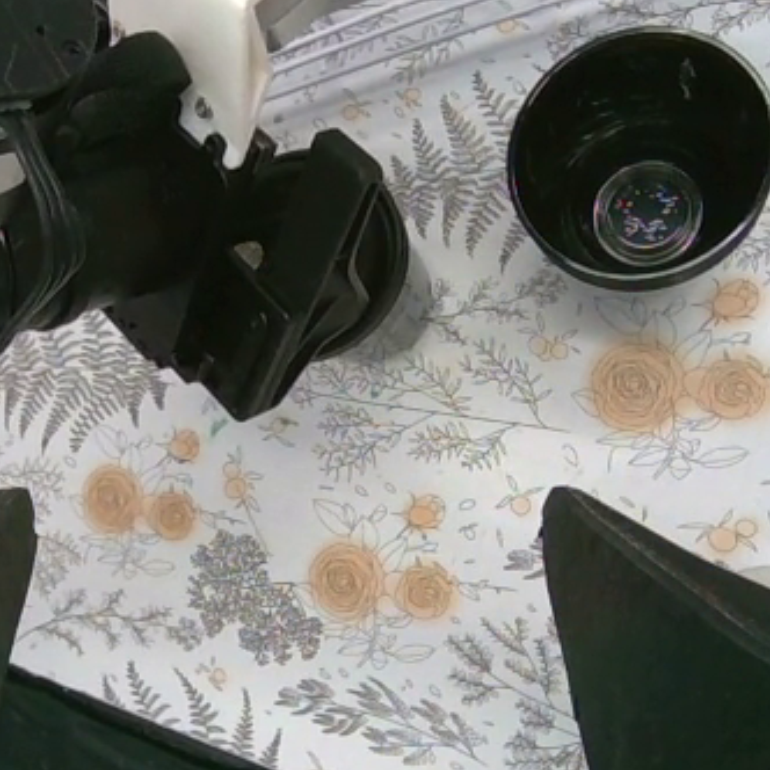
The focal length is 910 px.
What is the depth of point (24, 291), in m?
0.232
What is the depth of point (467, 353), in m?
0.450
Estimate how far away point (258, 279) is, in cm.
28.1
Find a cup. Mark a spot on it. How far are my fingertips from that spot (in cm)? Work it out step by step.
Where the fingertips would meet: at (284, 512), depth ≈ 14.9 cm
Cup: at (645, 140), depth ≈ 36.6 cm
Ahead = object depth - fingertip depth = 36.6 - 14.9 = 21.7 cm
Right of the fingertips ≈ 14.4 cm
Down from the fingertips ≈ -12.2 cm
Distance = sqrt(ahead^2 + right^2 + down^2) = sqrt(21.7^2 + 14.4^2 + (-12.2)^2) = 28.8 cm
